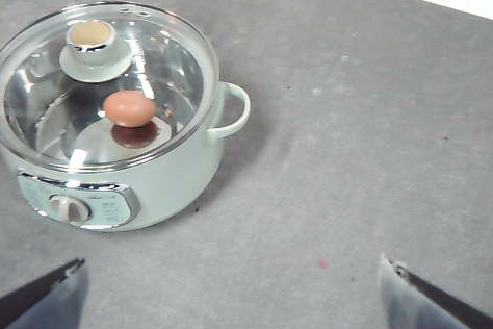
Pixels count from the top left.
Input: How far ahead of your fingertips is the egg @ (131,107), counting only the way the gripper faces? Give it in centimeters. Reply in plain English.
Output: The gripper's remaining advance to be level with the egg @ (131,107) is 37.4cm.
Input: Left or right of the gripper: the egg @ (131,107)? Reply in plain English.
Output: To center on the egg @ (131,107), the arm must translate left.
